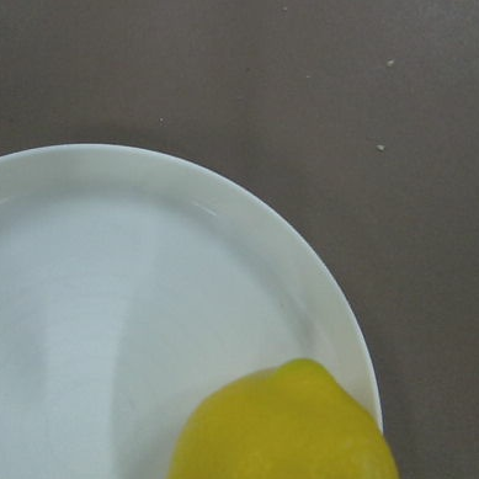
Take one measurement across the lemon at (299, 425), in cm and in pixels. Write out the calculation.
Physical span ~ 5.9 cm
Edge pixels: (186, 425), (377, 425)
Span in the image = 377 - 186 = 191 px
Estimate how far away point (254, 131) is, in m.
0.204
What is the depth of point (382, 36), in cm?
21.2
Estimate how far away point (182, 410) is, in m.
0.189
